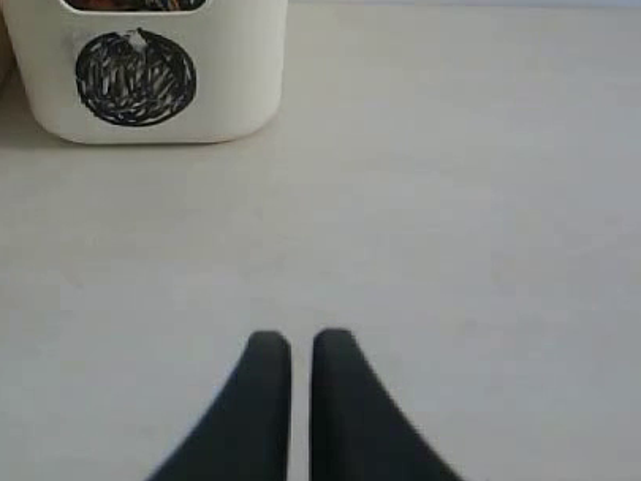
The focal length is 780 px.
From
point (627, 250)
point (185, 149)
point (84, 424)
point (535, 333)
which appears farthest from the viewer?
point (185, 149)

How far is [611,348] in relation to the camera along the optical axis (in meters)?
0.365

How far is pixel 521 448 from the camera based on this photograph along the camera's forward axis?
0.323m

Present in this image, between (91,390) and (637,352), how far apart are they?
0.798ft

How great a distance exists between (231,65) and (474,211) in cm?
16.1

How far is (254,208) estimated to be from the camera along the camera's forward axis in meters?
0.437

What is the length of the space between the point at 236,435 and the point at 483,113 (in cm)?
46.7

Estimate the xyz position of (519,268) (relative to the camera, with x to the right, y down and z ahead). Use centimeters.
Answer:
(10.2, 1.4, 40.6)

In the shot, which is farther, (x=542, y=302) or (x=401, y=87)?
(x=401, y=87)

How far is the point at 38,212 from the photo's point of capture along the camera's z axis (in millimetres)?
429

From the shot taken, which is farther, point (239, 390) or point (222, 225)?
point (222, 225)

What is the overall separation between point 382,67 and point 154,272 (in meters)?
0.265

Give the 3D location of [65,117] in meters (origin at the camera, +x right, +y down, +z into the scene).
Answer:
(-0.151, -0.073, 0.459)

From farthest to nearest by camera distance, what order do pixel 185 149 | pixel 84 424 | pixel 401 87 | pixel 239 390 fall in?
pixel 401 87
pixel 185 149
pixel 84 424
pixel 239 390

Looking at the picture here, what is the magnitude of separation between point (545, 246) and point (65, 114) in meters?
0.284

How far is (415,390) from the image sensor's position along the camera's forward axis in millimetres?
343

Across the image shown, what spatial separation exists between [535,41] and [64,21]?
0.372 m

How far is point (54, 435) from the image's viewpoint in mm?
320

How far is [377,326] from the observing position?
37.0 cm

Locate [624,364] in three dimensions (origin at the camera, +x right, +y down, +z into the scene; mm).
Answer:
(136, 55, 359)

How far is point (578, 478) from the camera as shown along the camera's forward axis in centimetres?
31.4

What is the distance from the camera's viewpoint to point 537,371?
0.354 metres

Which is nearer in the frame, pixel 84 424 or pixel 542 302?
pixel 84 424
